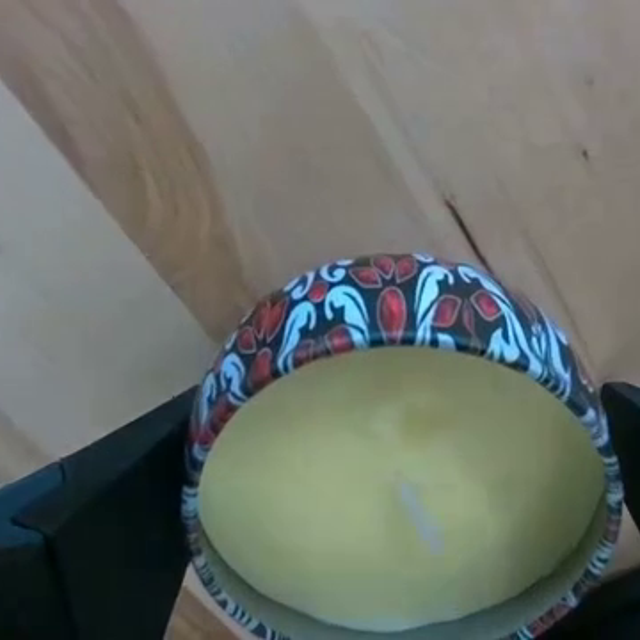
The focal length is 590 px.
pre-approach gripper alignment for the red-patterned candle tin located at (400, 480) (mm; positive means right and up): -5, -11
